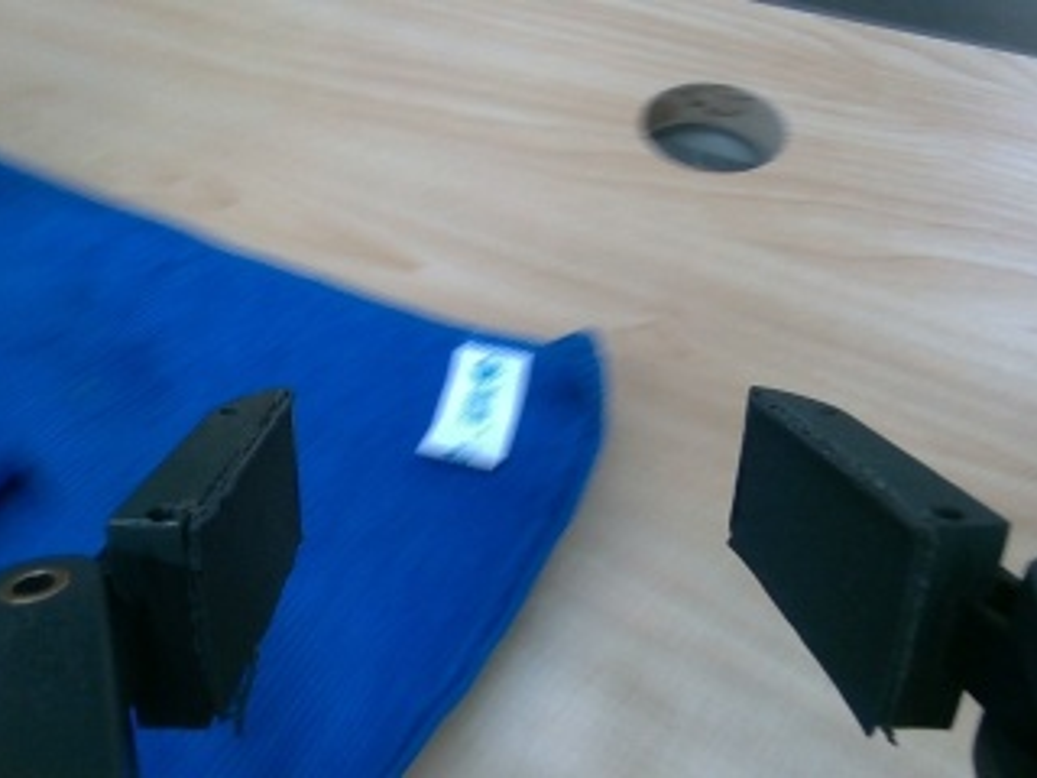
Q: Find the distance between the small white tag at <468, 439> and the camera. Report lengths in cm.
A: 18.0 centimeters
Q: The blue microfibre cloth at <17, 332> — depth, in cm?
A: 20.7 centimeters
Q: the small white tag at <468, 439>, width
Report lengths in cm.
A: 2.1 centimeters
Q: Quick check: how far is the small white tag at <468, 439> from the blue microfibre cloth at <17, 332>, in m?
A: 0.138 meters
